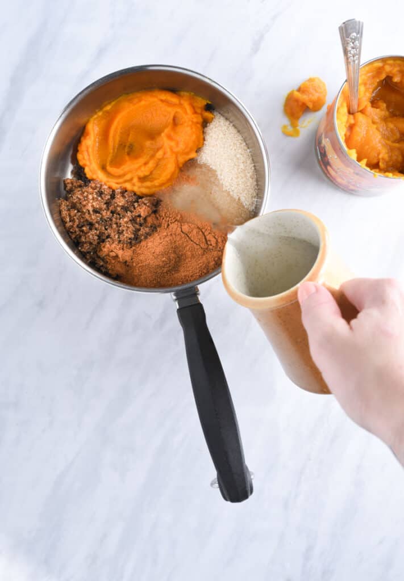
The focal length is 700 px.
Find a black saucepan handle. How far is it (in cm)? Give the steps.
Pixel: (213, 404)
Edge pixels: (189, 300), (240, 501)
Span in pixels = √((240 - 189)² + (501 - 300)²) = 207 px
Physical span ≈ 14.8 cm
Distance from the camera = focal length · physical span / span in pixels = 700 · 14.8 / 207 = 50.0 cm
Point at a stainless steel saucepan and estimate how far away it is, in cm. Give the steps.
Pixel: (183, 295)
Edge pixels: (117, 72), (239, 501)
Span in pixels = √((239 - 117)² + (501 - 72)²) = 446 px
Physical span ≈ 33.7 cm
Distance from the camera = focal length · physical span / span in pixels = 700 · 33.7 / 446 = 52.9 cm
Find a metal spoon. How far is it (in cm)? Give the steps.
Pixel: (352, 56)
Edge pixels: (351, 19), (353, 112)
Span in pixels = √((353 - 351)² + (112 - 19)²) = 93 px
Physical span ≈ 6.5 cm
Distance from the camera = focal length · physical span / span in pixels = 700 · 6.5 / 93 = 48.9 cm
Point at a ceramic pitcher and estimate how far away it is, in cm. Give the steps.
Pixel: (279, 280)
Edge pixels: (269, 213), (309, 391)
Span in pixels = √((309 - 269)² + (391 - 213)²) = 182 px
Physical span ≈ 12.4 cm
Distance from the camera = focal length · physical span / span in pixels = 700 · 12.4 / 182 = 47.7 cm
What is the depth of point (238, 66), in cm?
59.4
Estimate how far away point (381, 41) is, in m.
0.59
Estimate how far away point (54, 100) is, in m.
0.59
